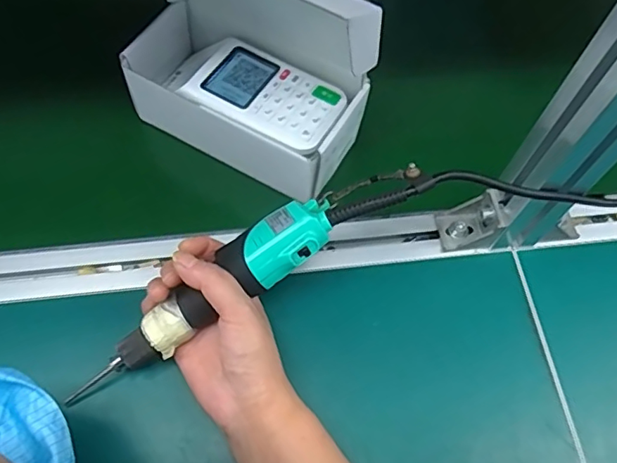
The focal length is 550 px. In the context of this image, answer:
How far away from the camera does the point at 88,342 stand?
0.42 m

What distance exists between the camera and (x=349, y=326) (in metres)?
0.43

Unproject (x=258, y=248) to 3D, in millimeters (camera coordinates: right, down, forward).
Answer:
(-35, 12, 373)

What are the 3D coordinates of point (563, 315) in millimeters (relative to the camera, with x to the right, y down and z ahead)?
(203, 68, 445)

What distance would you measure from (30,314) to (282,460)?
0.24m

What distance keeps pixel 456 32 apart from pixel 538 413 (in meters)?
0.86

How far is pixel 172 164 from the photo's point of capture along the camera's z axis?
3.124ft

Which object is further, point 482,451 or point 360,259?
point 360,259

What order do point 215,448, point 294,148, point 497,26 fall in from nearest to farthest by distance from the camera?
1. point 215,448
2. point 294,148
3. point 497,26

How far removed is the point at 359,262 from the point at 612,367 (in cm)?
21.1

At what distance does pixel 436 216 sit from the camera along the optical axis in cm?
47.0

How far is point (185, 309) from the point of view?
1.238ft

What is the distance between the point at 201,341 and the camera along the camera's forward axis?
1.280 ft

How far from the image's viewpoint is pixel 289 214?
37.7cm

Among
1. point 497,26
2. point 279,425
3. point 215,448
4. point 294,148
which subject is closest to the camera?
point 279,425

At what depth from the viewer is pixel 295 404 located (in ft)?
1.15

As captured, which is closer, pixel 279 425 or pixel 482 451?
pixel 279 425

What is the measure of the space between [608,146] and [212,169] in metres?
0.72

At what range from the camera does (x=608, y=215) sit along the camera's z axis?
0.49 metres

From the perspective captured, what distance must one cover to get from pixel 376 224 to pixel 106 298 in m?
0.23

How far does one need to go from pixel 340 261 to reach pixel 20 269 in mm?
261

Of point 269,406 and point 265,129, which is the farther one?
point 265,129

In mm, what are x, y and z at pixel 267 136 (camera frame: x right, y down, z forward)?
(-32, -73, 428)
